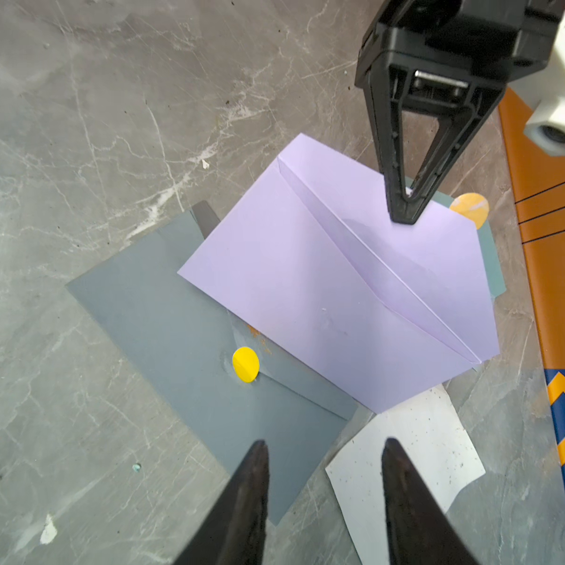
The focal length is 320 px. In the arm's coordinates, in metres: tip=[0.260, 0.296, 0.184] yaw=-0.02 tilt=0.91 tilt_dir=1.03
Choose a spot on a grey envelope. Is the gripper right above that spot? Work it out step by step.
Grey envelope: at (167, 318)
Where the gripper would land: (204, 408)
Offset right in the picture ≈ -0.032 m
Offset up in the picture ≈ 0.059 m
Picture right, in the arm's axes = (cos(yaw), sin(yaw)) = (cos(-0.02), sin(-0.02)) = (1.000, -0.020)
Picture up, in the arm's axes = (-sin(yaw), cos(yaw)) = (0.020, 1.000)
Move = offset right * picture right + offset up * picture up = -0.032 * (1.000, -0.020) + 0.059 * (0.020, 1.000) = (-0.031, 0.060) m
Target = tip + move = (0.260, 0.296) + (-0.031, 0.060) = (0.229, 0.356) m
Length of the move = sqrt((-0.031)^2 + 0.060^2) = 0.068 m
Lined up (within 0.02 m)? 0.068 >= 0.02, so no
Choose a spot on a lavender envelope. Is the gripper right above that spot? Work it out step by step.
Lavender envelope: at (338, 293)
Where the gripper would land: (204, 408)
Offset right in the picture ≈ 0.067 m
Offset up in the picture ≈ 0.074 m
Picture right, in the arm's axes = (cos(yaw), sin(yaw)) = (cos(-0.02), sin(-0.02)) = (1.000, -0.020)
Picture up, in the arm's axes = (-sin(yaw), cos(yaw)) = (0.020, 1.000)
Move = offset right * picture right + offset up * picture up = 0.067 * (1.000, -0.020) + 0.074 * (0.020, 1.000) = (0.068, 0.073) m
Target = tip + move = (0.260, 0.296) + (0.068, 0.073) = (0.328, 0.369) m
Length of the move = sqrt(0.068^2 + 0.073^2) = 0.100 m
Lined up (within 0.02 m)? 0.100 >= 0.02, so no
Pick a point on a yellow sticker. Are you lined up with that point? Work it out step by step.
Yellow sticker: at (245, 364)
Where the gripper would land: (204, 408)
Offset right in the picture ≈ 0.027 m
Offset up in the picture ≈ 0.031 m
Picture right, in the arm's axes = (cos(yaw), sin(yaw)) = (cos(-0.02), sin(-0.02)) = (1.000, -0.020)
Picture up, in the arm's axes = (-sin(yaw), cos(yaw)) = (0.020, 1.000)
Move = offset right * picture right + offset up * picture up = 0.027 * (1.000, -0.020) + 0.031 * (0.020, 1.000) = (0.028, 0.030) m
Target = tip + move = (0.260, 0.296) + (0.028, 0.030) = (0.288, 0.326) m
Length of the move = sqrt(0.028^2 + 0.030^2) = 0.041 m
Lined up (within 0.02 m)? 0.041 >= 0.02, so no
